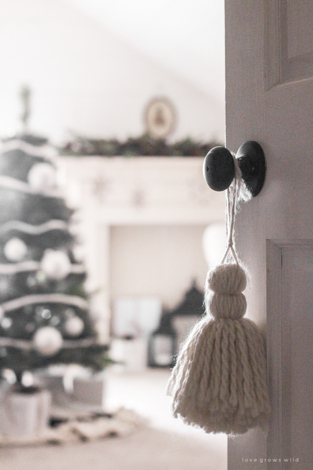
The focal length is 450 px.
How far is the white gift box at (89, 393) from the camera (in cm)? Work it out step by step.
Opposite edges: (72, 393), (102, 393)
Physical span ≈ 17.2 cm
Span in pixels = 102 - 72 = 30 px
Distance = focal length × physical span / span in pixels = 450 × 17.2 / 30 = 258.0 cm
